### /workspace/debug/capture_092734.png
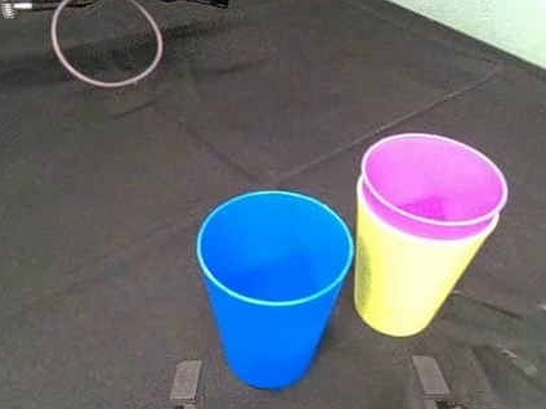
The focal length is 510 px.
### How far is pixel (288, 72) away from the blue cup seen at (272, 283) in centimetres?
About 27.9 cm.

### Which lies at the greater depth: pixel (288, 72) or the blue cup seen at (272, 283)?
Pixel (288, 72).

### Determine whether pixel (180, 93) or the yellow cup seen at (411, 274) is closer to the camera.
The yellow cup seen at (411, 274).

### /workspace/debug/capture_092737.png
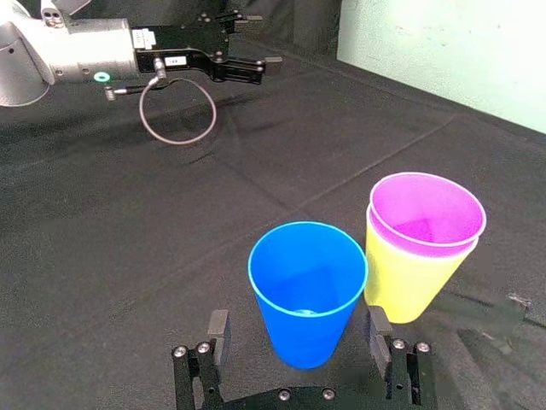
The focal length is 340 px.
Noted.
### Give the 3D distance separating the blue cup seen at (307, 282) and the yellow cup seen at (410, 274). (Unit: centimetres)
About 7.1 cm.

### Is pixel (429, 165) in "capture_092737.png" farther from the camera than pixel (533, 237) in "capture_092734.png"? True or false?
True.

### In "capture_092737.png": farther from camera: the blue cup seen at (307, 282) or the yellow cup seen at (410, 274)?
The blue cup.

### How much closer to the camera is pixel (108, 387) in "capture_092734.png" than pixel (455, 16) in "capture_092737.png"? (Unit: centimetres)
44.8 cm.

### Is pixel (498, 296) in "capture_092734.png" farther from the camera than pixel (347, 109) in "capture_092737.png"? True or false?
False.

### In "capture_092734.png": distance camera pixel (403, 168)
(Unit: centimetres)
About 25.6 cm.

